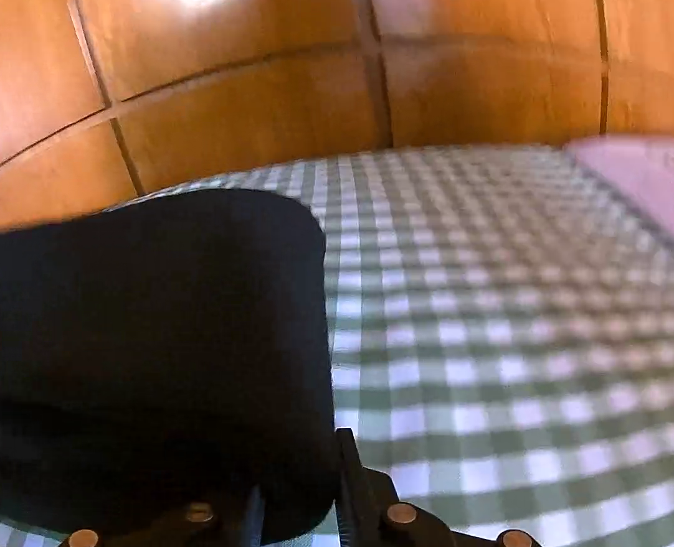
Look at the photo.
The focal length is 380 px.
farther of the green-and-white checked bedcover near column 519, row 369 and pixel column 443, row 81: pixel column 443, row 81
